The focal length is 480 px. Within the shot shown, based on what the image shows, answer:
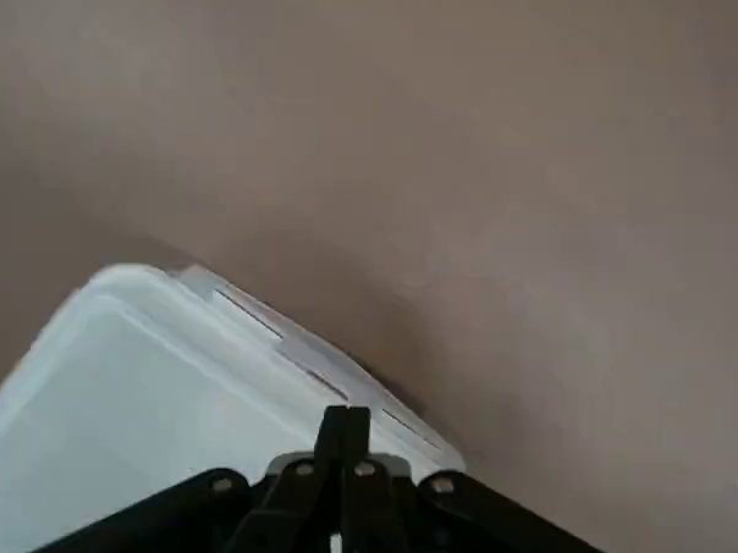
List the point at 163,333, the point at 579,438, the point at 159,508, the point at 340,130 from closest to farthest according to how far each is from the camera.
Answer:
the point at 159,508, the point at 163,333, the point at 340,130, the point at 579,438

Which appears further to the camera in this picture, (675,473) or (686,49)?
(675,473)

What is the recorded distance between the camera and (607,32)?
331 mm

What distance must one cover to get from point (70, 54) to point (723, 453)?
0.545 m

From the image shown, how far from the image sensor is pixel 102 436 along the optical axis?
0.213 metres

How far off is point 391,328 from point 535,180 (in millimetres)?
146

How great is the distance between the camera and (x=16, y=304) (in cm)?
30.4

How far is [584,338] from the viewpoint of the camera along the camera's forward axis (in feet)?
1.133

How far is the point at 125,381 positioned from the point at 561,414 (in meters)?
0.291

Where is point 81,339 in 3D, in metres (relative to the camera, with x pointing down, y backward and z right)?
(0.028, -0.205, -0.125)

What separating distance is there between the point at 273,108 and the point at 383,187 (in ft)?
0.291

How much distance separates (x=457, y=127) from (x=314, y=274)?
0.140 meters

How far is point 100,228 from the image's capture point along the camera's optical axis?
306 mm

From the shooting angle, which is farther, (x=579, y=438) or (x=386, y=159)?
(x=579, y=438)

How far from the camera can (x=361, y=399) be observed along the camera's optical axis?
0.229 meters

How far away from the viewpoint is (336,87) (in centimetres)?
31.5

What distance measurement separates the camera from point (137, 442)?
21.4cm

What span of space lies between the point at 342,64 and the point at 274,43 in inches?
1.81

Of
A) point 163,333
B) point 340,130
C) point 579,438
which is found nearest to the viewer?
point 163,333

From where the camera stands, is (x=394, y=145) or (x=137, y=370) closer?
(x=137, y=370)

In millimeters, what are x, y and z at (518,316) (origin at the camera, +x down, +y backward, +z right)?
(29, -339, 108)

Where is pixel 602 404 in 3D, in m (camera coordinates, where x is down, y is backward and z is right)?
(0.096, -0.351, 0.175)

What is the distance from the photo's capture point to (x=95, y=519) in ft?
0.714
